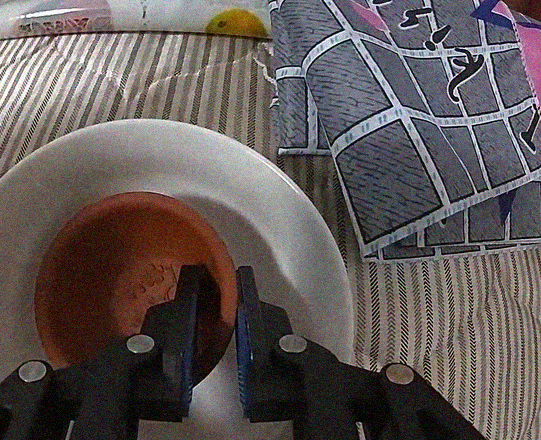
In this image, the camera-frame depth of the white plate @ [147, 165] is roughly 11 centimeters.
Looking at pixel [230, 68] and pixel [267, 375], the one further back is pixel [230, 68].
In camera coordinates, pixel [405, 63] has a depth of 16 centimeters.
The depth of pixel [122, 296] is 12 centimeters.
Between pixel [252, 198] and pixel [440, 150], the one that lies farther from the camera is pixel [440, 150].
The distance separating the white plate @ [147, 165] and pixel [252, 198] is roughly 4 centimeters.
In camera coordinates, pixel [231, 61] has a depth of 20 centimeters.
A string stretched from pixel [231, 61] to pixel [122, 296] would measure 16 centimeters.
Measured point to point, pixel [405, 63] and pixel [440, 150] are 6 centimeters apart.
